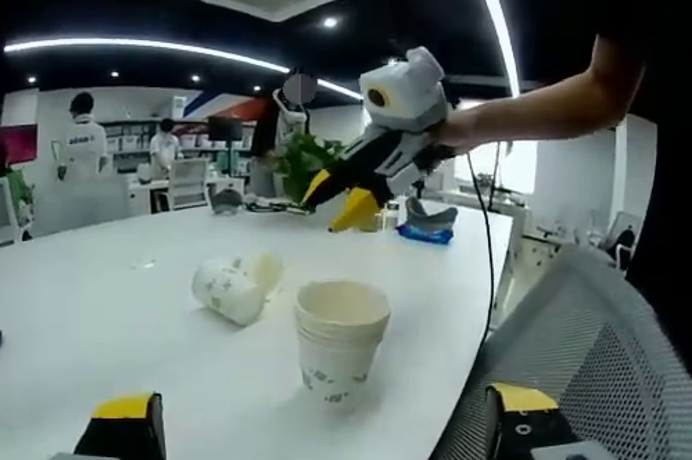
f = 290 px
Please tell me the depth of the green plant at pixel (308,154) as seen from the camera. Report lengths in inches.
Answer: 33 in
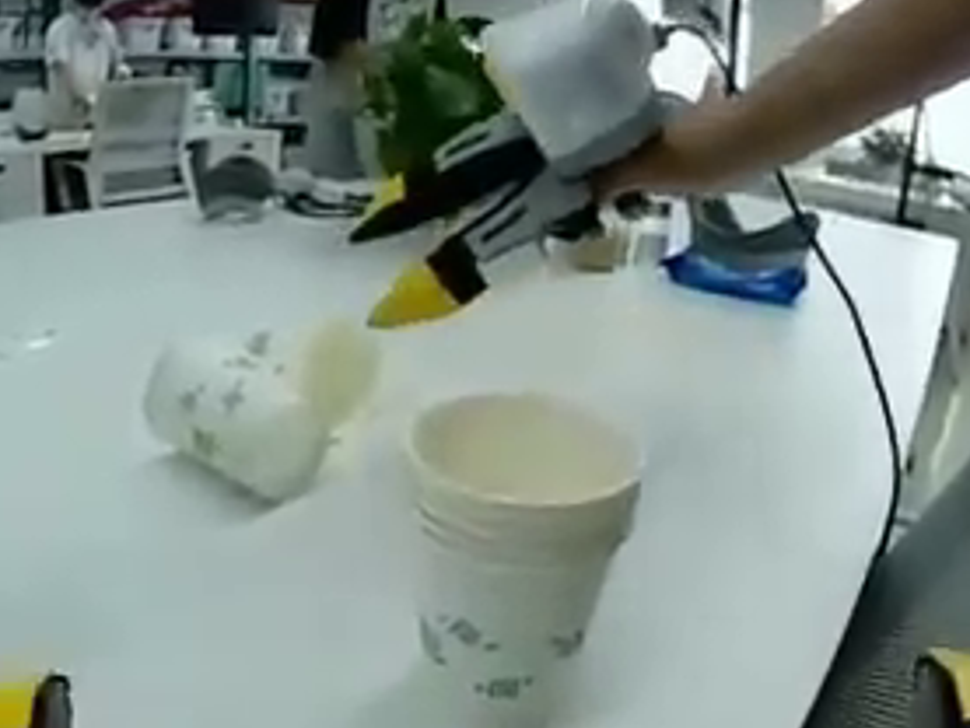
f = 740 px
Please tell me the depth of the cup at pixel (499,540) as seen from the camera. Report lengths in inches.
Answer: 7 in
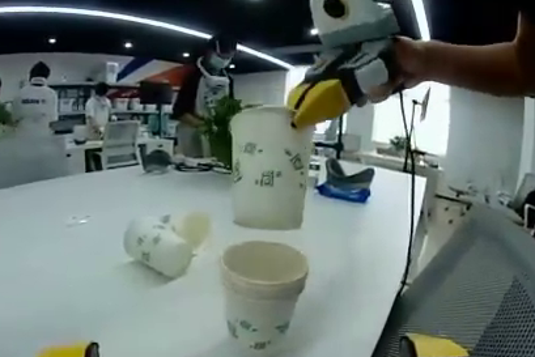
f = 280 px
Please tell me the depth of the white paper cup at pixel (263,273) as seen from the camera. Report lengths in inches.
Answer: 10 in
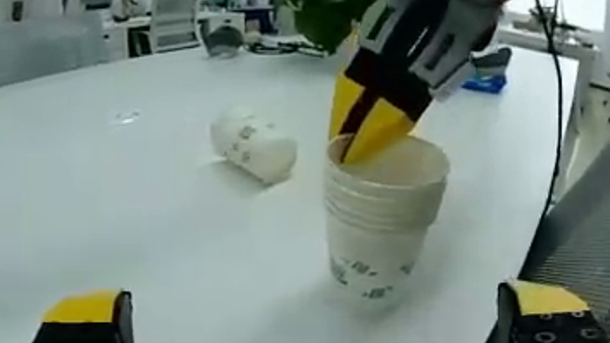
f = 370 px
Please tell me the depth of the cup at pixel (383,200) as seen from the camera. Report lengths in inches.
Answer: 7 in
